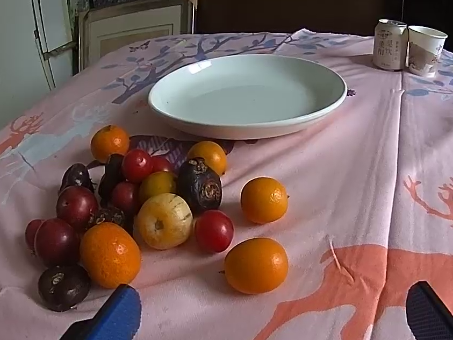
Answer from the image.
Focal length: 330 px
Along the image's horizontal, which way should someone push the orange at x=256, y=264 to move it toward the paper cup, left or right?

right

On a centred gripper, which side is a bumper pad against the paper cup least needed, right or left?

left

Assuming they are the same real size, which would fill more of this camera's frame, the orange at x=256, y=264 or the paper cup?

the orange

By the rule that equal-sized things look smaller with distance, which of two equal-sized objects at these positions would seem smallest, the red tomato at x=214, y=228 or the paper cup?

the paper cup

